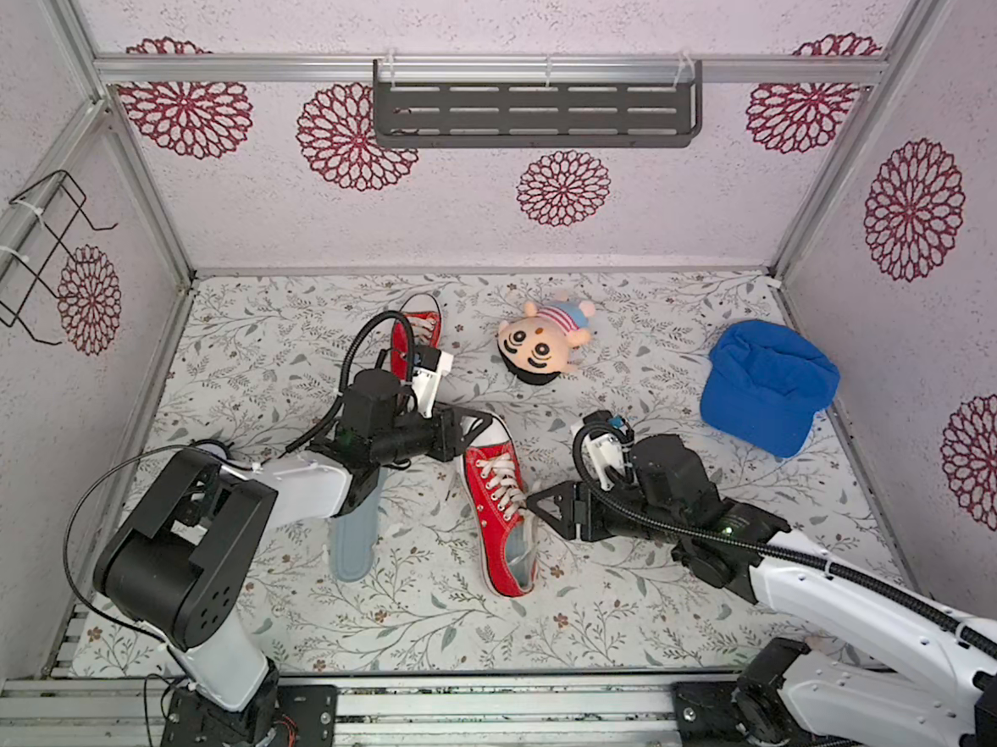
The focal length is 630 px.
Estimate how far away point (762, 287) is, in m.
1.226
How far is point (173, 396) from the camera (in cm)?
106.0
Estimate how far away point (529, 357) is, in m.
1.018
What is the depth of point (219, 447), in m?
0.955
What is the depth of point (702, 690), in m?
0.769
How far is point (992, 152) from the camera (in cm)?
79.4
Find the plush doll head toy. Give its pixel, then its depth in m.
(535, 347), 1.017 m
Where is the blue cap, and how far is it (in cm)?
(765, 388), 102.3 cm
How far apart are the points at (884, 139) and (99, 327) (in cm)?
128.1
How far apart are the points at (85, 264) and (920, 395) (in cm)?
126.4
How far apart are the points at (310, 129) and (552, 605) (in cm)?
82.0
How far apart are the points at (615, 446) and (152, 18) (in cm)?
86.8
